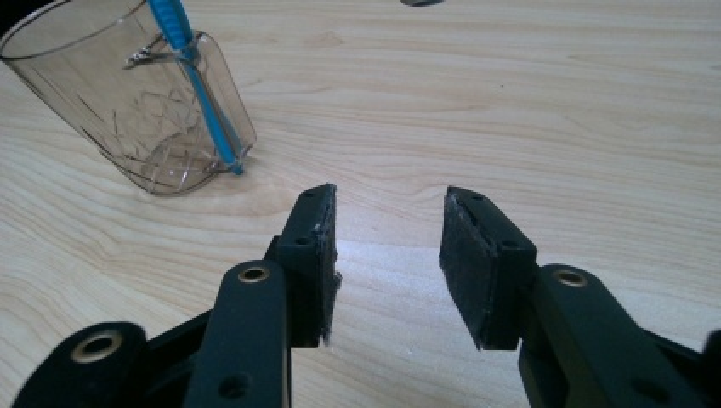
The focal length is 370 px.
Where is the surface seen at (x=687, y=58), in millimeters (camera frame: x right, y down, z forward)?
(201, -89, 225)

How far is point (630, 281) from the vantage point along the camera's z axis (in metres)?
0.15

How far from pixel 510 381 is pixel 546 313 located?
0.09 m

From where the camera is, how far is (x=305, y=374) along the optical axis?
15.3 centimetres

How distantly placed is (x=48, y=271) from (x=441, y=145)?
0.24 m

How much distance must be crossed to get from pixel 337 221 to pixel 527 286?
131mm

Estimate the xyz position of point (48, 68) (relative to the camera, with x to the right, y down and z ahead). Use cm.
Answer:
(-13.4, -5.8, 15.8)

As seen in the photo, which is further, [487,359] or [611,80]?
[611,80]

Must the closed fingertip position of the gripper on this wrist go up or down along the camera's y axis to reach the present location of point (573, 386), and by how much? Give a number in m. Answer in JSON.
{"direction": "down", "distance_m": 0.021}

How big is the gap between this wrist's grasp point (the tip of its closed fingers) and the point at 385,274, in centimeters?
6.7

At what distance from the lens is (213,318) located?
6.0 centimetres

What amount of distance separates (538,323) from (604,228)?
0.12 metres

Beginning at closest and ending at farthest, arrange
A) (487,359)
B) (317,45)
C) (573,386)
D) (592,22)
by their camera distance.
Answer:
(573,386), (487,359), (592,22), (317,45)

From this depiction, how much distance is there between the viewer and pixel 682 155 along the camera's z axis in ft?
0.60

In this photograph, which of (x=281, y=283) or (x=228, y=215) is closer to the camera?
(x=281, y=283)

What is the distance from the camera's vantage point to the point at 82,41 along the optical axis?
155 millimetres

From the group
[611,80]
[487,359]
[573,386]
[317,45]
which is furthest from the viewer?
[317,45]

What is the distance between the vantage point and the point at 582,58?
24.4 centimetres

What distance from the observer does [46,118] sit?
1.093 feet

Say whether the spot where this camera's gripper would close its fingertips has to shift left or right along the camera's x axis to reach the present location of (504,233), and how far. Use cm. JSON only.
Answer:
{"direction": "right", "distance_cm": 2.2}

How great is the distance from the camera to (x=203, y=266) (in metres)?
0.20

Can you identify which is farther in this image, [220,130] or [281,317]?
[220,130]

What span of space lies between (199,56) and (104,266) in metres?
0.13

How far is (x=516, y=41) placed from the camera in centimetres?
27.0

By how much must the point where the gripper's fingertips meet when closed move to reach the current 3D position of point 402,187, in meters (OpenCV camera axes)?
(0.015, -0.015, 0.092)

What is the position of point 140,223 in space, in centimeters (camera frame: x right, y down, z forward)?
(-13.5, 1.2, 22.6)

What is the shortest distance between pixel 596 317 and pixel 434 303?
0.10 meters
